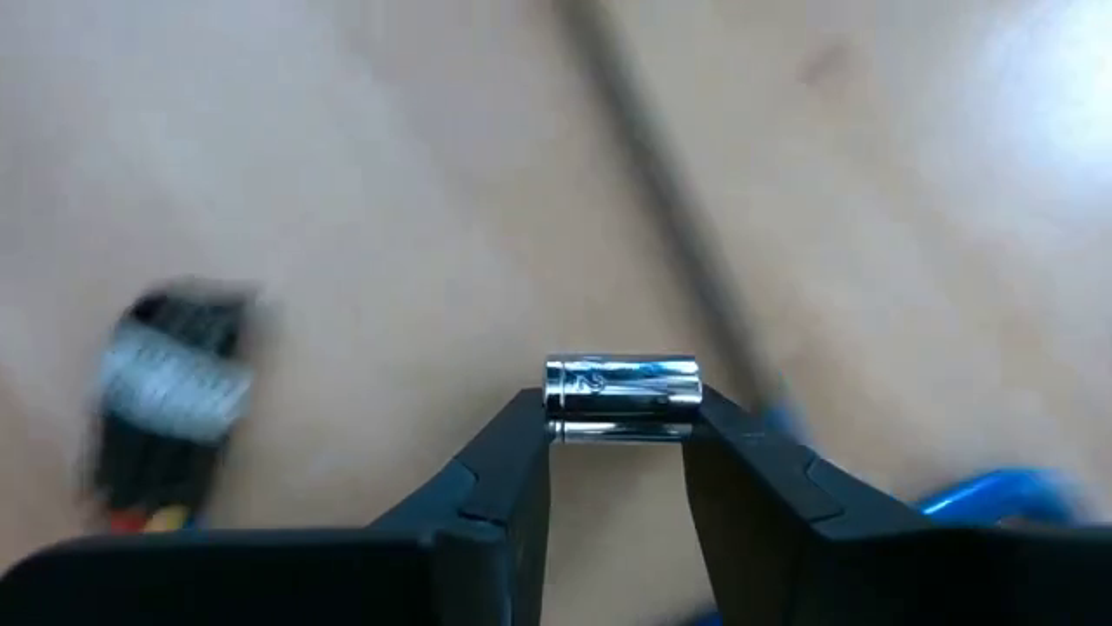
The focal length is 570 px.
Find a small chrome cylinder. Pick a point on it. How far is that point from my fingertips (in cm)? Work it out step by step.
Where the fingertips would meet: at (622, 413), depth ~ 10.9 cm
Small chrome cylinder: at (622, 399), depth ~ 9.6 cm
Ahead = object depth - fingertip depth = 9.6 - 10.9 = -1.3 cm
Right of the fingertips ~ -0.1 cm
Down from the fingertips ~ -0.5 cm
Distance = sqrt(ahead**2 + right**2 + down**2) = sqrt((-1.3)**2 + (-0.1)**2 + (-0.5)**2) = 1.4 cm
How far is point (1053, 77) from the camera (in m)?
0.13
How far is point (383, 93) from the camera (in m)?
0.12
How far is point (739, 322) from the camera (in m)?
0.12
